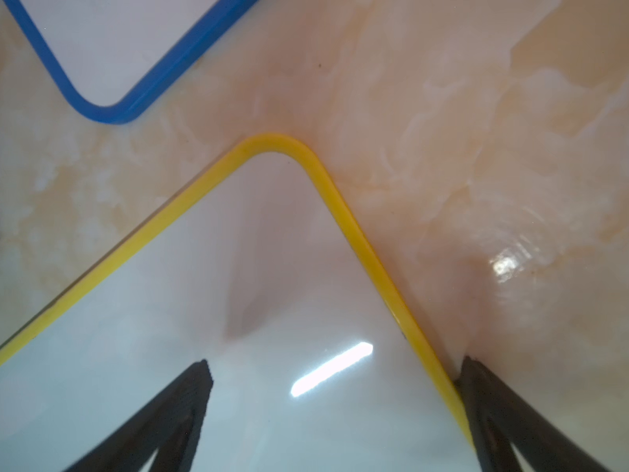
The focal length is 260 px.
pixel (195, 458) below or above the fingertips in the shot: Below
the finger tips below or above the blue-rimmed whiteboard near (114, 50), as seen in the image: Below
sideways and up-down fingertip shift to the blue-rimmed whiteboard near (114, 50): Left: 8.0 cm, up: 10.0 cm
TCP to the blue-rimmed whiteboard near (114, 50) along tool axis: 5.1 cm
